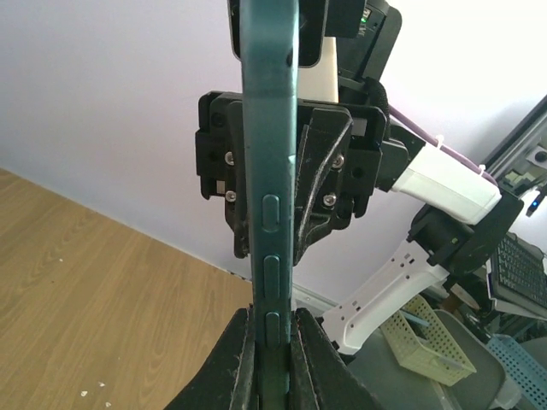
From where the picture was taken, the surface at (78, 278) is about 0.527 m away.
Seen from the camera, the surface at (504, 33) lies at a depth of 0.627 m.
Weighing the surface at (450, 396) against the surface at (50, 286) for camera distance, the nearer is the surface at (50, 286).
